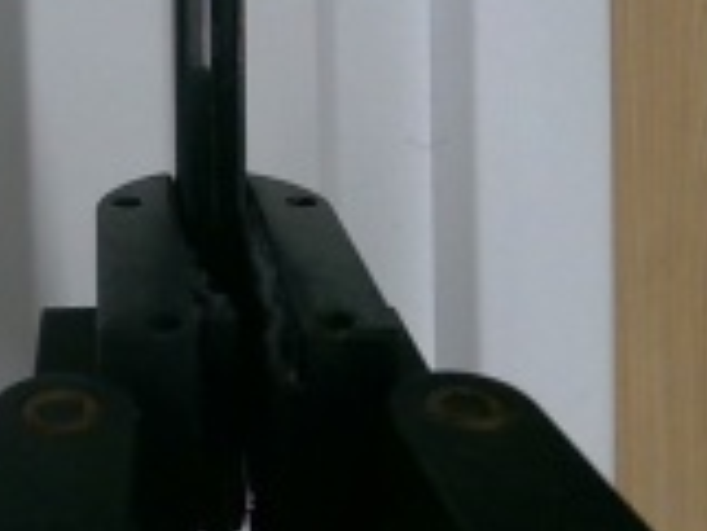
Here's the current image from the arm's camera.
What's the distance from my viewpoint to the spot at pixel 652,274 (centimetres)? 41.8 centimetres.
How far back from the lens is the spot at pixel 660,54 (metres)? 0.412 metres.
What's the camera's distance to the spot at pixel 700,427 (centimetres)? 44.2 centimetres.
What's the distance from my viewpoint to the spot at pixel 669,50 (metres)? 0.415 metres.
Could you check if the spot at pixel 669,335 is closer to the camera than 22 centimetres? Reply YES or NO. NO.
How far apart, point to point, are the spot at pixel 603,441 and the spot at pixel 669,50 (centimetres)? 15.7 centimetres.
